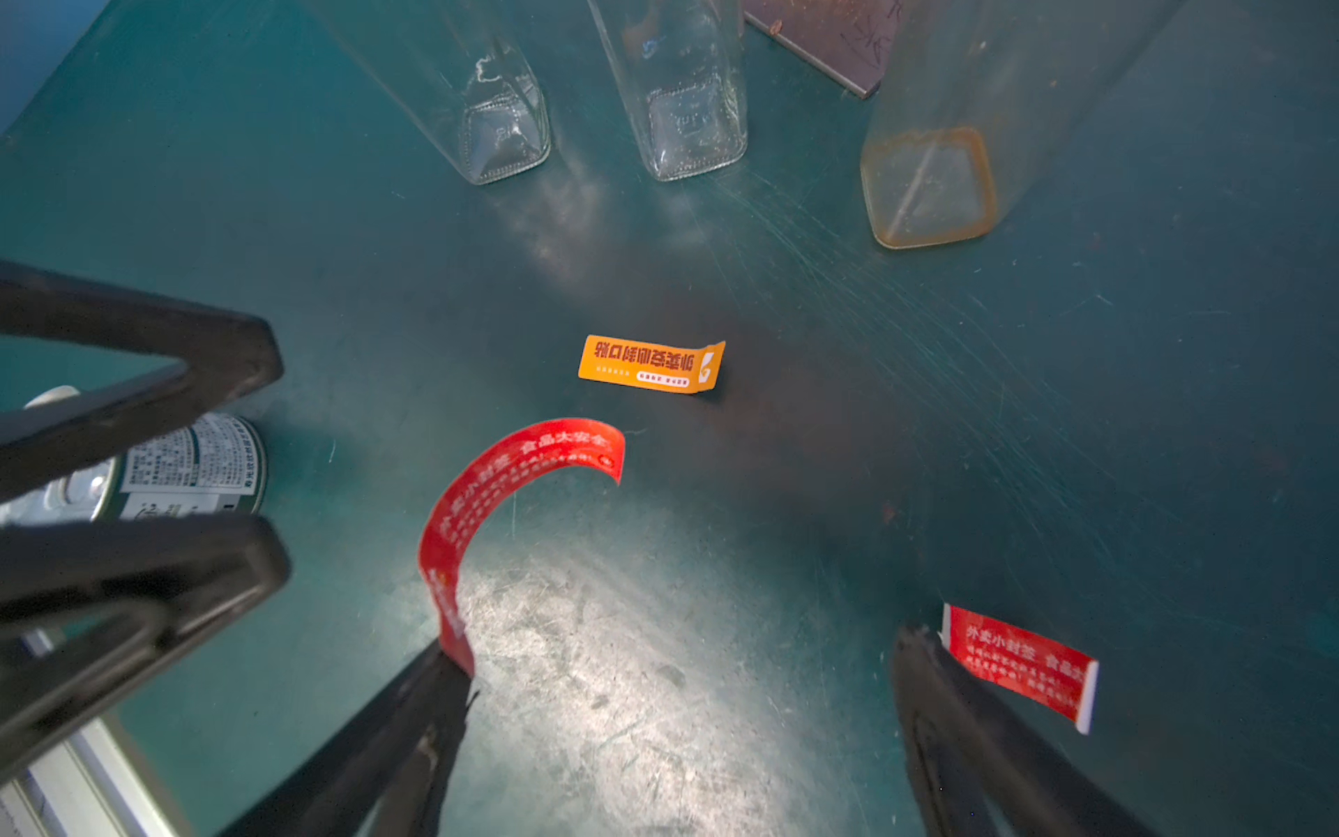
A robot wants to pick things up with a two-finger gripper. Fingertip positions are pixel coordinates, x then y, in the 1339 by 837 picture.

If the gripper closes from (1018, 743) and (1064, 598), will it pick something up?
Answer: Yes

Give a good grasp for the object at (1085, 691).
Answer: [[1033, 582], [1044, 771]]

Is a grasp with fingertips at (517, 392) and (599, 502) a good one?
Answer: Yes

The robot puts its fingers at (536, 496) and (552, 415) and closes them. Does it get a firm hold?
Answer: Yes

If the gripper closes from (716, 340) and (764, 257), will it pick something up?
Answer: No

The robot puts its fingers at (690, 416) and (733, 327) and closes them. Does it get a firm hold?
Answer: Yes

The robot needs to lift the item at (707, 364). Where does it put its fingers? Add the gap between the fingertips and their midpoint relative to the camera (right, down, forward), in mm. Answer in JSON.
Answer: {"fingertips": [[690, 433], [732, 311]], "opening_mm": 58, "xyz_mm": [20, -11, 221]}

